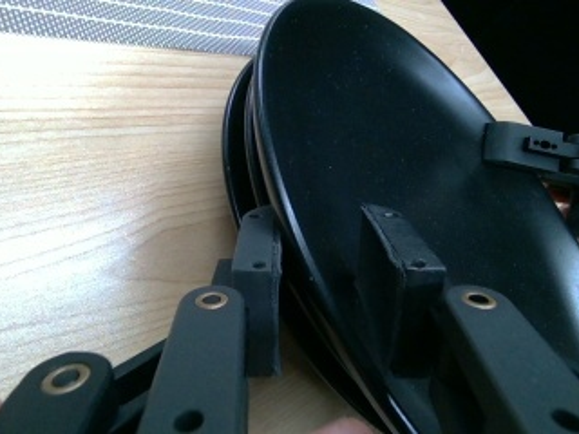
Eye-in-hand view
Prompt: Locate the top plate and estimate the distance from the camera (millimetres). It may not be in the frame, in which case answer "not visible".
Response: (391, 118), 198 millimetres

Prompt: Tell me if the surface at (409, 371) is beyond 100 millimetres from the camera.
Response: nope

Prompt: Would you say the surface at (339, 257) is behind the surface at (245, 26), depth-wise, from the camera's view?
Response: nope

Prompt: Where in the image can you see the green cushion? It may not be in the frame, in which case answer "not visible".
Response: not visible

